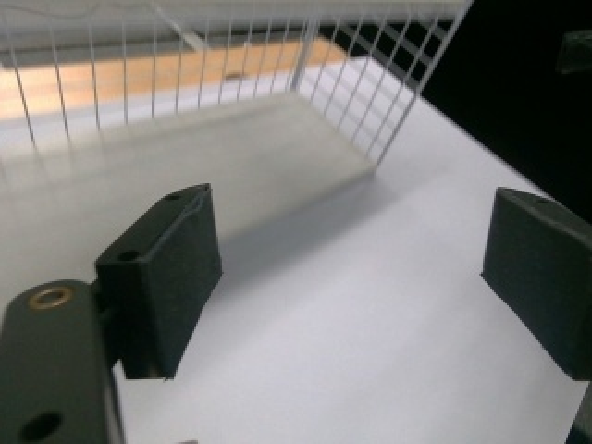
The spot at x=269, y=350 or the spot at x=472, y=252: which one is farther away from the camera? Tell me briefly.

The spot at x=472, y=252, by depth.

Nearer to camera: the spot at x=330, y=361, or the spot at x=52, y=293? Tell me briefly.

The spot at x=52, y=293 is nearer.

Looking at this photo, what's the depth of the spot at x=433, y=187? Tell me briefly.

The spot at x=433, y=187 sits about 475 millimetres away.

